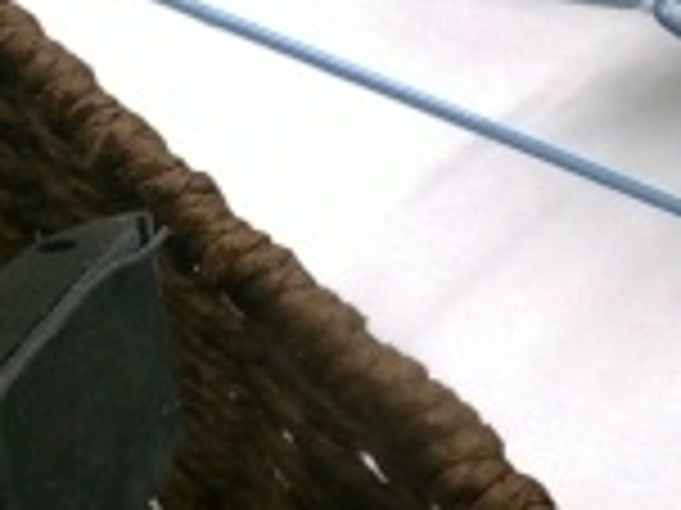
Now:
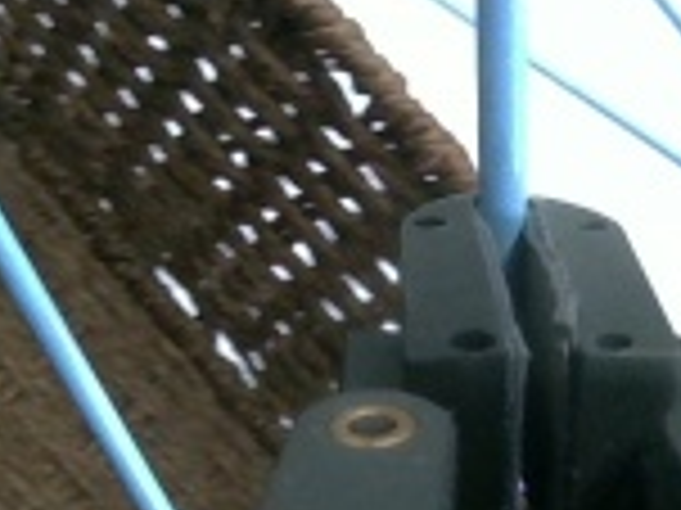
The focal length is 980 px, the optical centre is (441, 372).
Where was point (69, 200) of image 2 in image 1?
out of view
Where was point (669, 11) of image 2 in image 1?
out of view
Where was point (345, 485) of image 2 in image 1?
on the gripper
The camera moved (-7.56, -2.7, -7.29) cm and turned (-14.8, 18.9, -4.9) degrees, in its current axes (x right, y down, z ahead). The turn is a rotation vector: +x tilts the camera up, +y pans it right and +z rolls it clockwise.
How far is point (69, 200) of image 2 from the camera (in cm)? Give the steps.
Same point in image 1: out of view, so can't triangulate
Depth: about 24.6 cm
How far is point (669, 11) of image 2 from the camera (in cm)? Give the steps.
Same point in image 1: out of view, so can't triangulate
Depth: about 42.7 cm
